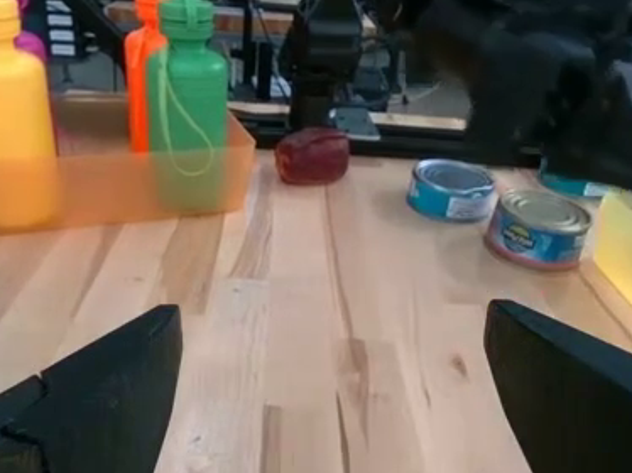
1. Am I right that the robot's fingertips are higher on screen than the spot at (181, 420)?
Yes.
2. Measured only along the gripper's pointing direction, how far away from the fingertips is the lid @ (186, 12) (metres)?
About 0.393 meters, forward only.
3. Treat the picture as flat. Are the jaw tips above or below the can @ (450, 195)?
The jaw tips appear below the can @ (450, 195) in the picture.
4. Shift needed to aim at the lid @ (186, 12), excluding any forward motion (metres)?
Move the gripper 0.101 meters left and 0.072 meters up.
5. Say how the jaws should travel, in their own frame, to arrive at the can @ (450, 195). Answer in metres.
The hand-frame displacement from the fingertips to the can @ (450, 195) is 0.139 meters right, 0.091 meters down and 0.418 meters forward.
